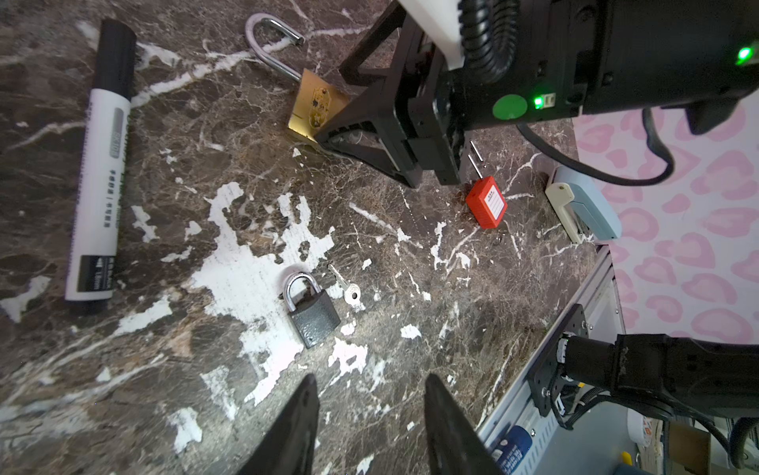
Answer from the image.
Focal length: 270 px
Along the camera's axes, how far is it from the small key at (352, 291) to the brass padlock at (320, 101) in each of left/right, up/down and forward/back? left: 22 mm; up: 138 mm; back: 28 mm
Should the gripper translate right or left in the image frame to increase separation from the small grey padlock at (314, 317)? right
